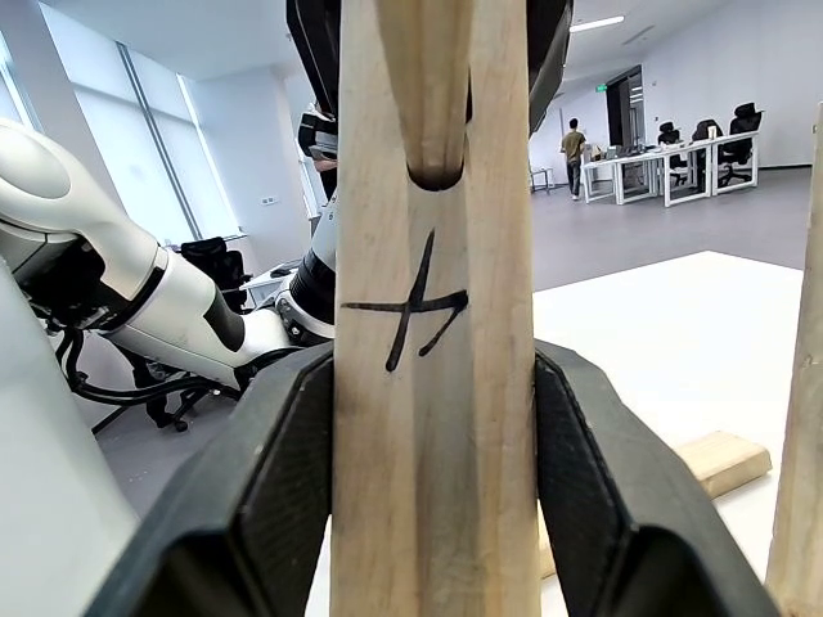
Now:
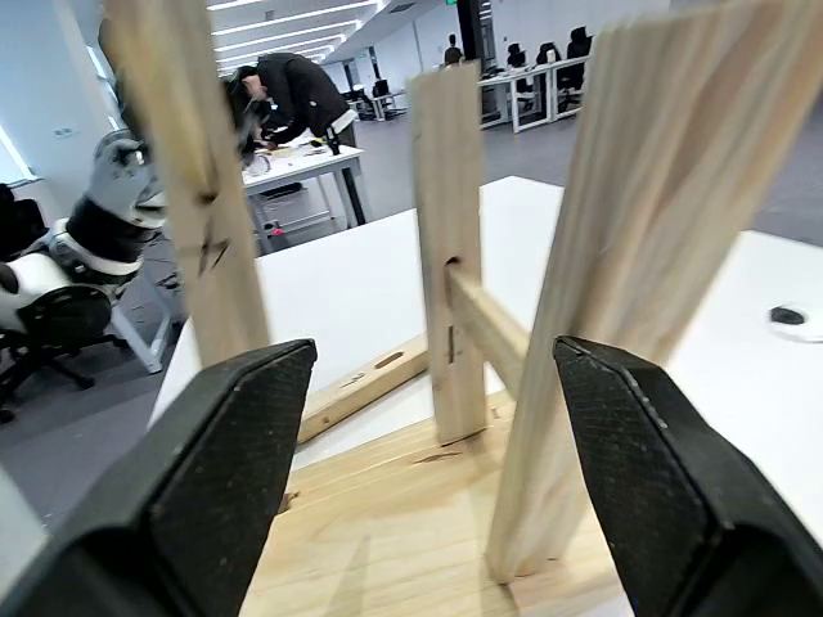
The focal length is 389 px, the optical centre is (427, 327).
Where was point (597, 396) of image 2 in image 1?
on the gripper
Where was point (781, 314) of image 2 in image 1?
out of view
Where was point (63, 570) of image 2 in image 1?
on the gripper
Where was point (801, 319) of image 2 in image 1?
out of view
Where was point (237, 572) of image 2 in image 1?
on the gripper
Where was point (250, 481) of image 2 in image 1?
on the gripper
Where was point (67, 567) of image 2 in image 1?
on the gripper
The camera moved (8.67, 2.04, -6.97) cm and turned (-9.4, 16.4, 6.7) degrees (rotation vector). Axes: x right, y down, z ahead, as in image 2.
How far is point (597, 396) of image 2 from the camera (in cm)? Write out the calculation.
Same point in image 1: it moves with the camera, so can't triangulate
Depth by eye ≈ 7.7 cm
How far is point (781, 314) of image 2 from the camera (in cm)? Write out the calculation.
Same point in image 1: out of view, so can't triangulate
Depth by eye ≈ 34.3 cm
